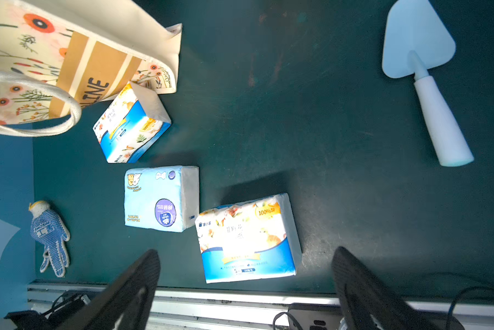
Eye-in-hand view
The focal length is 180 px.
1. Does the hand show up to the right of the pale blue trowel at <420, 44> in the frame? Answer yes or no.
no
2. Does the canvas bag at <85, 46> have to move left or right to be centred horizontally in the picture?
right
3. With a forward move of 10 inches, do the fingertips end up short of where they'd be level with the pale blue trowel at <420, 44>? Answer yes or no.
no
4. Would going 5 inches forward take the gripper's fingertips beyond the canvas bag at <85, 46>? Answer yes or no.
no
